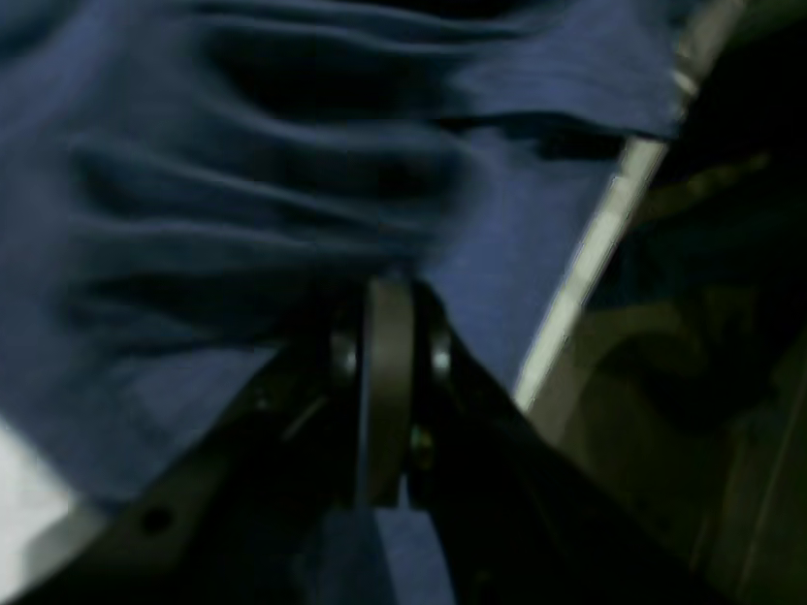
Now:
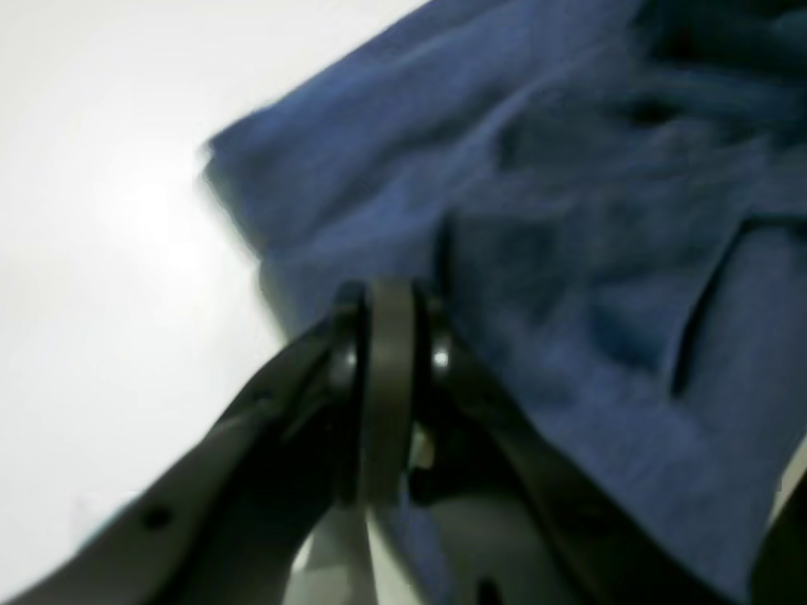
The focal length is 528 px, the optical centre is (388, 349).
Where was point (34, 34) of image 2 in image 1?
out of view
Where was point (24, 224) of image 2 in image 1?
out of view
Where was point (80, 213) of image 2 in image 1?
out of view
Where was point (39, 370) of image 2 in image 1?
out of view
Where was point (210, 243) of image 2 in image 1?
out of view
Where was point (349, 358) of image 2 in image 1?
on the gripper
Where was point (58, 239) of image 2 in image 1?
out of view
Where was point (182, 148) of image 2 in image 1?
out of view
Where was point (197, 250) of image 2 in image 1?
out of view
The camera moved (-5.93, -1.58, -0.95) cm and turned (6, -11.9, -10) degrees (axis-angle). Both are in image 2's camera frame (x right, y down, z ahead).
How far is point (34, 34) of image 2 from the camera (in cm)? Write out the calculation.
Match in image 1: out of view, so can't triangulate
Estimated depth ≈ 13.3 cm
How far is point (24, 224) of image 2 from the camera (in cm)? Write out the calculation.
Match in image 1: out of view, so can't triangulate
Estimated depth ≈ 13.0 cm
